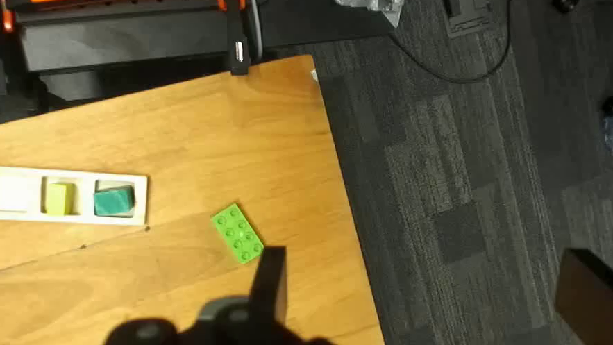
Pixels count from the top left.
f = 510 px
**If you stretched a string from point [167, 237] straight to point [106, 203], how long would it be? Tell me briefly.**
They're about 3.0 inches apart.

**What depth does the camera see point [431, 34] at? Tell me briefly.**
I'd say 60.7 inches.

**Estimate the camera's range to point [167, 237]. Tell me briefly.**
I'd say 22.4 inches.

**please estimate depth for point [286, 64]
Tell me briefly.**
Roughly 22.8 inches from the viewpoint.

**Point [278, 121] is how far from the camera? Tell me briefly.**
About 22.9 inches from the camera.

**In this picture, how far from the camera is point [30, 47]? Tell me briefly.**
Roughly 20.8 inches from the viewpoint.

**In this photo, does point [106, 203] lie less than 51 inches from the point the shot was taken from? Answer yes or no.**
Yes.

